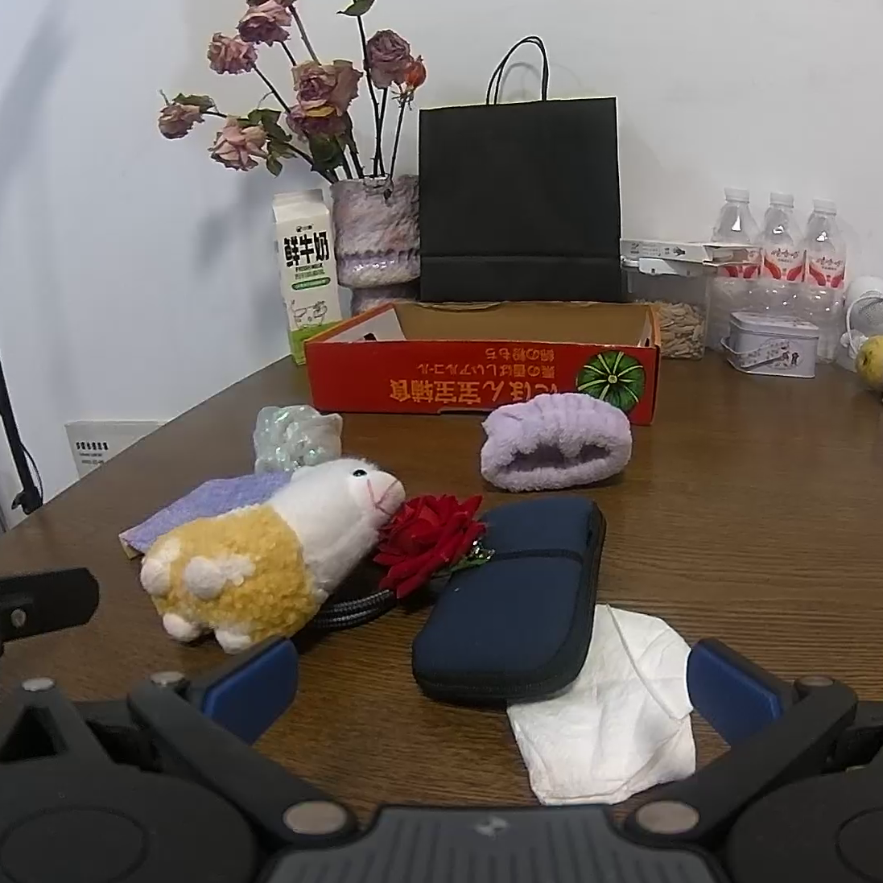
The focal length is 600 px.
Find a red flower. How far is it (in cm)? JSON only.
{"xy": [432, 532], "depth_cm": 27.1}
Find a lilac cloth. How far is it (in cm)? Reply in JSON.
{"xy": [553, 441], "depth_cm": 37.2}
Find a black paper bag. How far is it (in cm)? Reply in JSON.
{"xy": [521, 212], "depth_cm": 66.1}
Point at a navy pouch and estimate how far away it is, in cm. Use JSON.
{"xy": [503, 633], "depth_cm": 23.0}
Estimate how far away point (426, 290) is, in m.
0.730
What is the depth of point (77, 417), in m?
1.118
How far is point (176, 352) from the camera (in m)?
0.984
